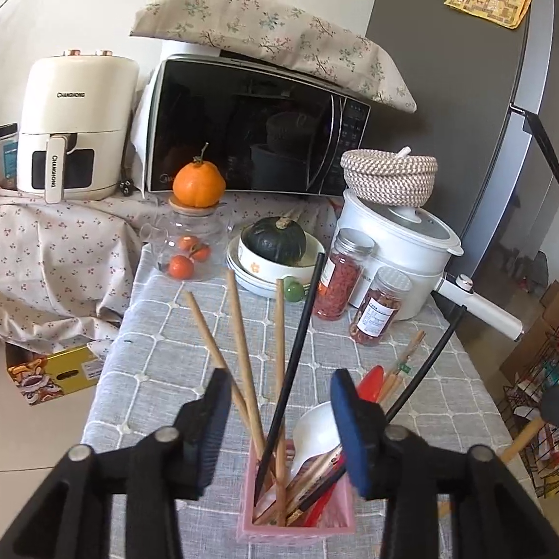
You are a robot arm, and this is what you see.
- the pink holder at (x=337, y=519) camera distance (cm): 17
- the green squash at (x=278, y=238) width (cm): 10
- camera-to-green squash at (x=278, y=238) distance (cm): 47
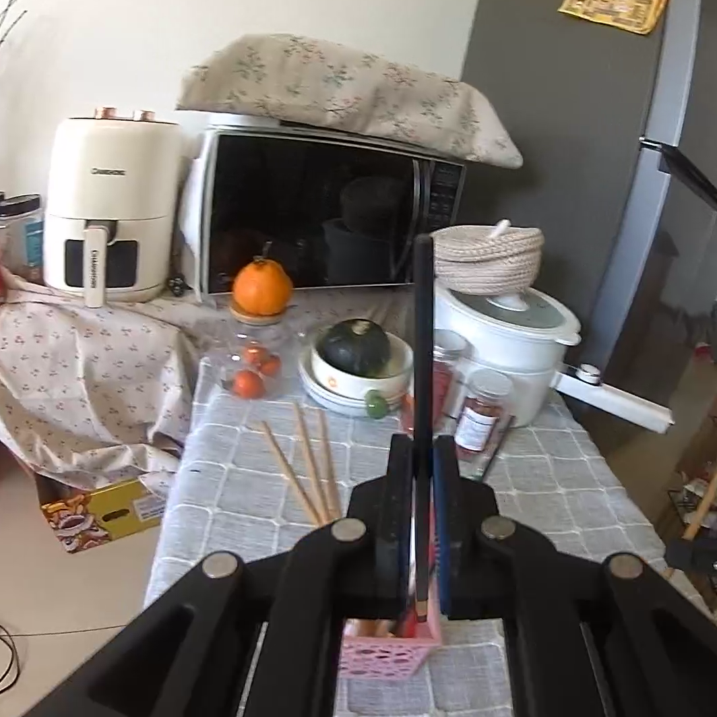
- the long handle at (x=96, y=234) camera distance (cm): 41
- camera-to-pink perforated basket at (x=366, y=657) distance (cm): 23
